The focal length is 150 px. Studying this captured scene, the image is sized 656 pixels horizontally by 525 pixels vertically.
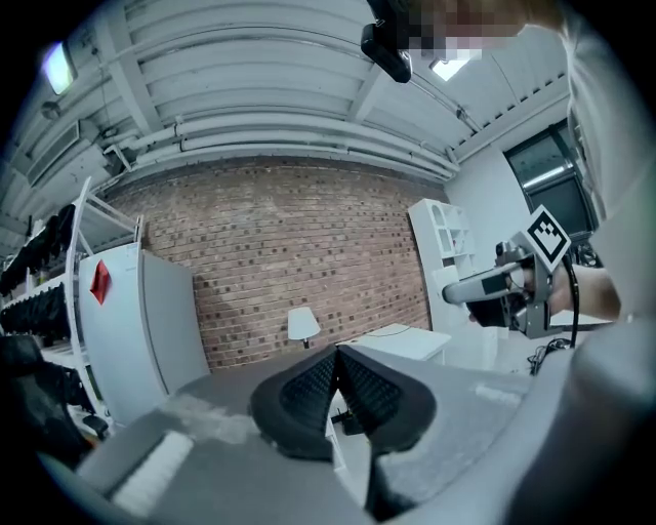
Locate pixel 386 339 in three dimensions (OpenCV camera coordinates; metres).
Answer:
(0.412, 0.550, 1.051)

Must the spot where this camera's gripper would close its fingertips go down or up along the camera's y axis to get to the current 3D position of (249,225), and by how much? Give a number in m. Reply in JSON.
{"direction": "up", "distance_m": 0.371}

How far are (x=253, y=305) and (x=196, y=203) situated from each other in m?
0.96

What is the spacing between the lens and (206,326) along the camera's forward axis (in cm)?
88.9

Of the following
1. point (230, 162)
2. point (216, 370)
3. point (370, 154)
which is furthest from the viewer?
point (370, 154)

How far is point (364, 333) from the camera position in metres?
1.25

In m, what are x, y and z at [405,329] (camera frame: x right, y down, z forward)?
(0.605, 0.523, 1.146)

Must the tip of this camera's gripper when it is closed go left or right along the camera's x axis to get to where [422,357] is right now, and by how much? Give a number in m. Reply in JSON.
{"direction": "right", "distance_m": 0.496}

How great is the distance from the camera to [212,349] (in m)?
0.87

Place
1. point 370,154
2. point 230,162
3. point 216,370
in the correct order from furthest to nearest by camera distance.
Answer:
point 370,154
point 230,162
point 216,370

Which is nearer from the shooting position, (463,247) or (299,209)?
(299,209)

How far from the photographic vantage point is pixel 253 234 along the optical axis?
1.09 m

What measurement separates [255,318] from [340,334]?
667mm

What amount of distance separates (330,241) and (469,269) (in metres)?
1.72

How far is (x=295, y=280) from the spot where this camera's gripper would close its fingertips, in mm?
1074

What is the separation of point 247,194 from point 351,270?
1080mm

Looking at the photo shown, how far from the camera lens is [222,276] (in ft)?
3.23

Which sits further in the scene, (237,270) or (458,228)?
(458,228)

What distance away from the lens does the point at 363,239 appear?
54.53 inches

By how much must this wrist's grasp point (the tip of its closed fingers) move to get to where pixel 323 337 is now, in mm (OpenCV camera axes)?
(-71, 509, 1034)

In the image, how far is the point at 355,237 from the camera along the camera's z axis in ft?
4.46

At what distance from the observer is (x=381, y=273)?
139.2 cm

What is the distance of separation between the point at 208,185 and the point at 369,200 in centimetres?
150.5

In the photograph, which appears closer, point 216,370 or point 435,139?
point 216,370

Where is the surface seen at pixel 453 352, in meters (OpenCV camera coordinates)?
(1.327, 0.939, 1.293)

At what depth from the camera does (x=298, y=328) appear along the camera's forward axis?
900mm

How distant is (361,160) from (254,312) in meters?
1.82
